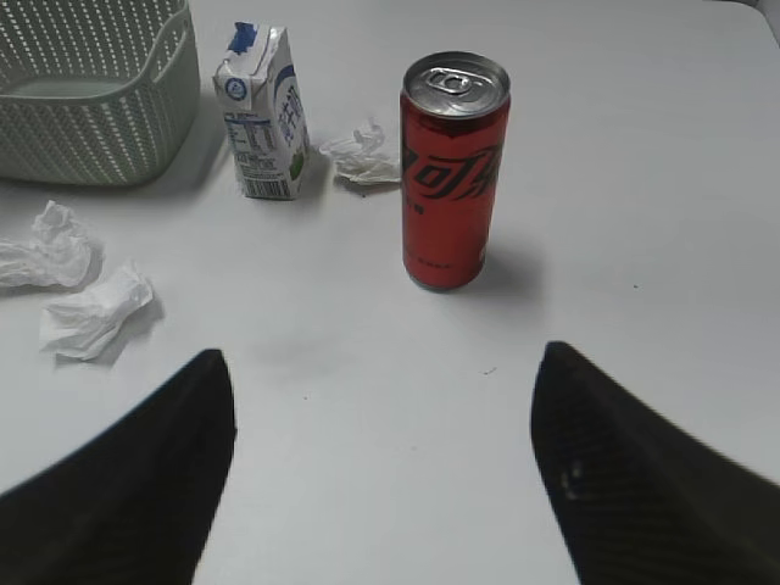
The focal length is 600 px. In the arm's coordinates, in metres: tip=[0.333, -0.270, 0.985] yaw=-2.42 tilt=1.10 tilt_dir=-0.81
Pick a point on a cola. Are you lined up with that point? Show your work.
Cola: pixel (453, 170)
Spot straight below the gripper: below the image
Gap right in the image ≈ 0.031 m
Gap up in the image ≈ 0.179 m
Image right, in the arm's axes = (cos(yaw), sin(yaw)) = (cos(-2.42), sin(-2.42)) = (-0.751, -0.661)
Image up, in the arm's axes = (-sin(yaw), cos(yaw)) = (0.661, -0.751)
Move = gap right × image right + gap up × image up = 0.031 × (-0.751, -0.661) + 0.179 × (0.661, -0.751) = (0.095, -0.155) m
Target = tip + move = (0.333, -0.270) + (0.095, -0.155) = (0.428, -0.425) m
Length of the move = √(0.095² + (-0.155)²) = 0.182 m
Lined up (within 0.02 m)? 0.182 ≥ 0.02, so no
